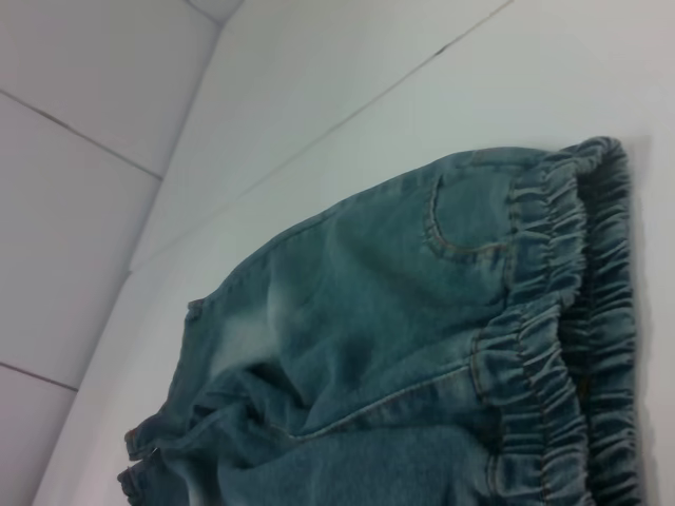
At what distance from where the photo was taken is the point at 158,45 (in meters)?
1.190

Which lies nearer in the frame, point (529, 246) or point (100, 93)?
point (529, 246)

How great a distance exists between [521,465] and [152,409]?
1.653 feet

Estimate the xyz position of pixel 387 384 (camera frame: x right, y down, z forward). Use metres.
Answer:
(0.023, 0.067, 0.330)

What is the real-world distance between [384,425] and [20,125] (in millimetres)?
901

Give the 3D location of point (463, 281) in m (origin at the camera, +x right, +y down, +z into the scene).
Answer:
(0.064, 0.014, 0.339)

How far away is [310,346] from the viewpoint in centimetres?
42.8

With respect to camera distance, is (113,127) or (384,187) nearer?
(384,187)

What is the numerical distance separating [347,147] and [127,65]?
0.724 meters

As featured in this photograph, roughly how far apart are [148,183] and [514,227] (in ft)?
2.965

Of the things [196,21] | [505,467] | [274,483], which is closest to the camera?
[505,467]

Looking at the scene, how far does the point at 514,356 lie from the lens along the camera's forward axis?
275 millimetres

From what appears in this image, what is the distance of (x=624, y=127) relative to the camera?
323 mm

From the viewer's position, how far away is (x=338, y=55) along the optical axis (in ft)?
2.305

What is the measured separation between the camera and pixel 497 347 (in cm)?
28.3

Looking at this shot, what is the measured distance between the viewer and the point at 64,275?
0.991m

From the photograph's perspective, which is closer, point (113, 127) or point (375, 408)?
point (375, 408)

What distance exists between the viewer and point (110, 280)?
1.032 meters

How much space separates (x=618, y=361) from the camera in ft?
0.853

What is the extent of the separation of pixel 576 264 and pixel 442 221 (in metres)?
0.104

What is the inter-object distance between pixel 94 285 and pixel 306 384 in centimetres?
70.8

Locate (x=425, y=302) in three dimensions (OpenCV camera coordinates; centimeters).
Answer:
(4.5, 2.6, 35.1)

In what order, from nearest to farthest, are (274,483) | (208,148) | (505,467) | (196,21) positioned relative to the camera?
(505,467)
(274,483)
(208,148)
(196,21)
